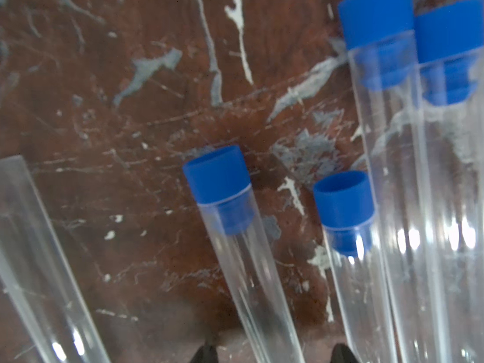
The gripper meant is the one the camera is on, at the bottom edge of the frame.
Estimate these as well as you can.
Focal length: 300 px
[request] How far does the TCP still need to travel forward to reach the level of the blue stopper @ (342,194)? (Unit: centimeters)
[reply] 0.5 centimeters
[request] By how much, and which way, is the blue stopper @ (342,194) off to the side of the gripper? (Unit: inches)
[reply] Right 0.7 inches
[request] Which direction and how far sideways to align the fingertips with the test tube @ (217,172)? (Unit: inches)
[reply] Left 0.5 inches
